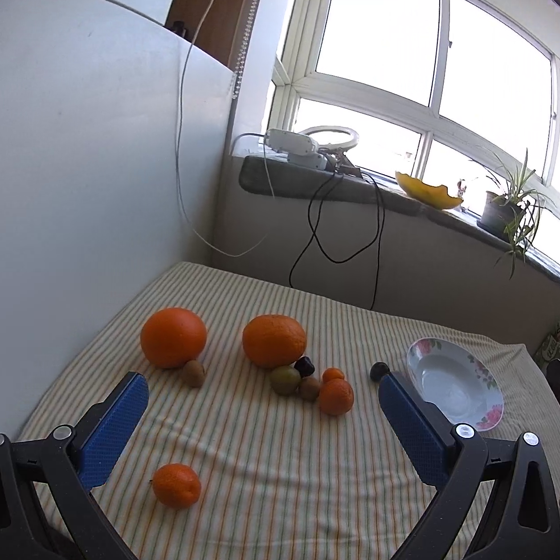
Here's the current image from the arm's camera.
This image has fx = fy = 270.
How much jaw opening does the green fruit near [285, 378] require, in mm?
About 33 mm
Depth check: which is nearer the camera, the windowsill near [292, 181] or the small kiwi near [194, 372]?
The small kiwi
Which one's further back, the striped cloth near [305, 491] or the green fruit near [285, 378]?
The green fruit
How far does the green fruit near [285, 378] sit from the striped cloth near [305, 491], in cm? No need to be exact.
About 12 cm
